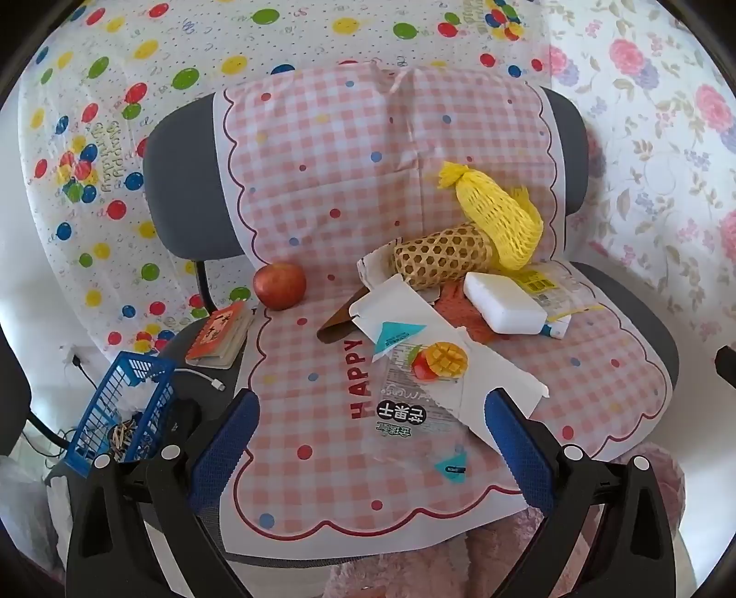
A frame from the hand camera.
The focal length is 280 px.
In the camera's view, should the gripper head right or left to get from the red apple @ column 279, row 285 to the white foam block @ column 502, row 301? Right
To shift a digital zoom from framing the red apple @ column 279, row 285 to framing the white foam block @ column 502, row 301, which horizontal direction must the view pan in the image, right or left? Right
